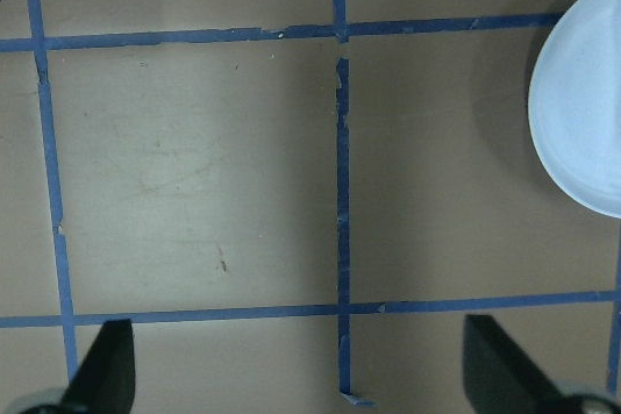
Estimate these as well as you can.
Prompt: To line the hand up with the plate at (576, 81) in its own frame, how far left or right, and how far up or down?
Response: 24.5 centimeters right; 7.0 centimeters up

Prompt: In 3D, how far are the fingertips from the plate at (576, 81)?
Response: approximately 38.0 centimeters

